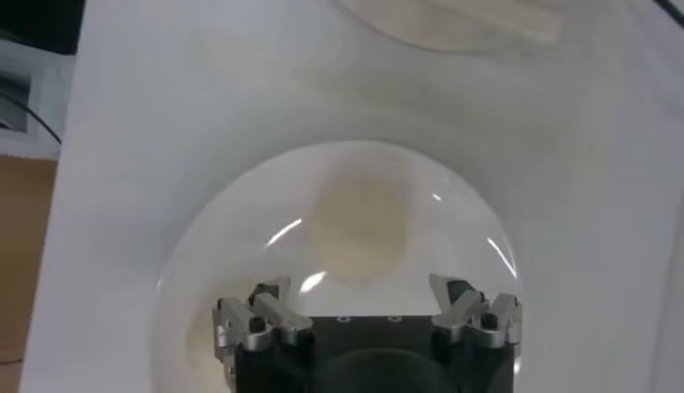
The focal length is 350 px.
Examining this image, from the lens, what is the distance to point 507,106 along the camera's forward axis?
13.01 inches

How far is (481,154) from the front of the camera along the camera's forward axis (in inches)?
12.85

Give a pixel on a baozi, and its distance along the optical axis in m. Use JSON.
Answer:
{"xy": [358, 225], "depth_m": 0.300}

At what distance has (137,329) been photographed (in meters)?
0.27

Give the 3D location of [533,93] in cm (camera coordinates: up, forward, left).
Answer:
(10.5, 33.6, -18.2)

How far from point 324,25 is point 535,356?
0.37 meters

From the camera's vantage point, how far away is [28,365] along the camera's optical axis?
0.26 metres

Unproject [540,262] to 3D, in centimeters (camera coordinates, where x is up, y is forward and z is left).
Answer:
(-5.8, 34.2, -19.1)

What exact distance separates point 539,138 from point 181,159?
32.4cm

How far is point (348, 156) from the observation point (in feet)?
0.94

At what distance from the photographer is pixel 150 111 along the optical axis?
0.884ft

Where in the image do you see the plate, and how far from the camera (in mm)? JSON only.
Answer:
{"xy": [470, 215], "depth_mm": 312}

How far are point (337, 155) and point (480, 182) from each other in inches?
5.51

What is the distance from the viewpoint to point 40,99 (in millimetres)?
691

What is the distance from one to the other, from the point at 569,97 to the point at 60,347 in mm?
491

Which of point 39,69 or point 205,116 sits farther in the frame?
point 39,69

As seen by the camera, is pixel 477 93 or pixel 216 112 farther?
pixel 477 93

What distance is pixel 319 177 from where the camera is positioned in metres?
0.28

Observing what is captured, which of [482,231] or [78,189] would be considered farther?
[482,231]
